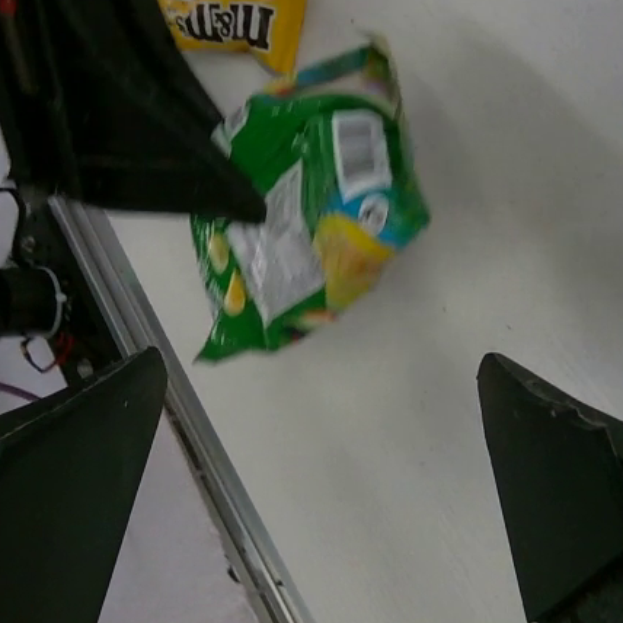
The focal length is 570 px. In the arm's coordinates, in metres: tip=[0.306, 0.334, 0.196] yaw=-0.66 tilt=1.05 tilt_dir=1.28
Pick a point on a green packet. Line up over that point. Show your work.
Green packet: pixel (320, 143)
Spot straight below the gripper: (512, 350)
Error right in the picture ~ -0.028 m
Error up in the picture ~ 0.076 m
Picture right, in the arm's axes = (cos(yaw), sin(yaw)) = (cos(-0.66), sin(-0.66)) = (0.790, -0.613)
Picture up, in the arm's axes = (-sin(yaw), cos(yaw)) = (0.613, 0.790)
Move = error right * picture right + error up * picture up = -0.028 * (0.790, -0.613) + 0.076 * (0.613, 0.790) = (0.024, 0.077) m
Goal = tip + move = (0.306, 0.334) + (0.024, 0.077) = (0.330, 0.411) m
Distance to move = sqrt(0.024**2 + 0.077**2) = 0.081 m
Lined up before the move (within 0.02 m)? 0.081 >= 0.02, so no
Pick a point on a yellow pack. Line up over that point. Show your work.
Yellow pack: pixel (252, 12)
Spot straight below the gripper: (512, 350)
Error right in the picture ~ -0.152 m
Error up in the picture ~ 0.212 m
Picture right, in the arm's axes = (cos(yaw), sin(yaw)) = (cos(-0.66), sin(-0.66)) = (0.790, -0.613)
Picture up, in the arm's axes = (-sin(yaw), cos(yaw)) = (0.613, 0.790)
Move = error right * picture right + error up * picture up = -0.152 * (0.790, -0.613) + 0.212 * (0.613, 0.790) = (0.010, 0.261) m
Goal = tip + move = (0.306, 0.334) + (0.010, 0.261) = (0.316, 0.595) m
Distance to move = sqrt(0.010**2 + 0.261**2) = 0.261 m
Lined up before the move (within 0.02 m)? 0.261 >= 0.02, so no
